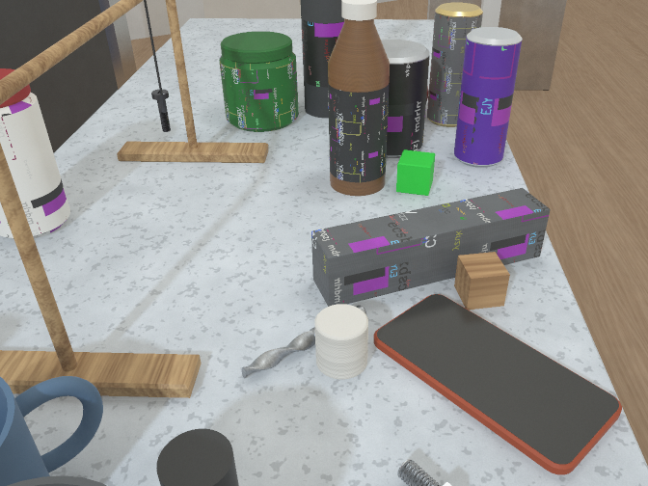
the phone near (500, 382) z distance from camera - 37.6 cm
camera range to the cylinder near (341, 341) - 37.2 cm
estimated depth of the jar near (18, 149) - 49.4 cm
